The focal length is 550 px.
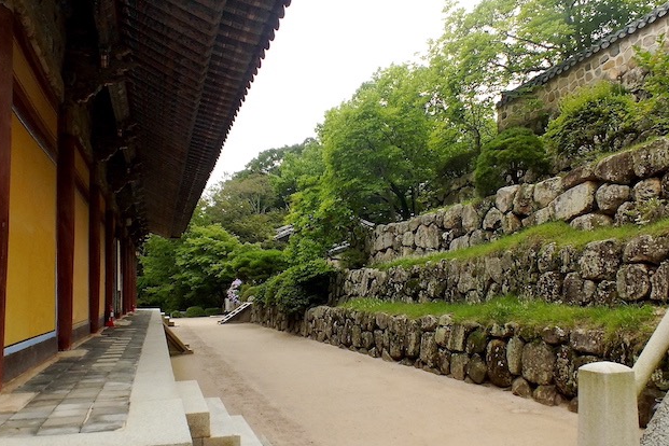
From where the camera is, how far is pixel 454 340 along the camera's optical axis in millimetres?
9052

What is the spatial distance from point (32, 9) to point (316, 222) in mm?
14373

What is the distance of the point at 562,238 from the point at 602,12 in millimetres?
10624

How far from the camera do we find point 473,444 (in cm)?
542

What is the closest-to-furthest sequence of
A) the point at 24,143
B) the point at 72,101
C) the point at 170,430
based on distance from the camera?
the point at 170,430
the point at 24,143
the point at 72,101

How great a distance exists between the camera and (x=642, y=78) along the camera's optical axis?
456 inches

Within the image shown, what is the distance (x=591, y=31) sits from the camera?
52.6 ft

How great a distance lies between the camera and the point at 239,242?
1305 inches

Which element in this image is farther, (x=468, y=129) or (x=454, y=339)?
(x=468, y=129)

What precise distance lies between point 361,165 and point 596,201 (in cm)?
926

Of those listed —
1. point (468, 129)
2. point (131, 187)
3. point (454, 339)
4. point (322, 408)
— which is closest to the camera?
point (322, 408)

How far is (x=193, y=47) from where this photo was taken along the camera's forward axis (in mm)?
4731

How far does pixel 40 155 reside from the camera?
518cm

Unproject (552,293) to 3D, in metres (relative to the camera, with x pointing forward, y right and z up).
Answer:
(8.03, 3.16, -1.03)

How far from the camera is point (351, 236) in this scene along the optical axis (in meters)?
18.0

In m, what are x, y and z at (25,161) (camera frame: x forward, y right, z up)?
(4.65, -2.68, 0.54)

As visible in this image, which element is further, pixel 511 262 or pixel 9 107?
pixel 511 262

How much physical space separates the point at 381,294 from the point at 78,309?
8261mm

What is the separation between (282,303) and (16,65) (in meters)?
15.2

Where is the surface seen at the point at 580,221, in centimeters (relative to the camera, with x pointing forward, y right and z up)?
(843, 375, 2)

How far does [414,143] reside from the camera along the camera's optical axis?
16.6 meters

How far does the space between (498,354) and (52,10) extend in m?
6.96

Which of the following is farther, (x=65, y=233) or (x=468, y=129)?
(x=468, y=129)
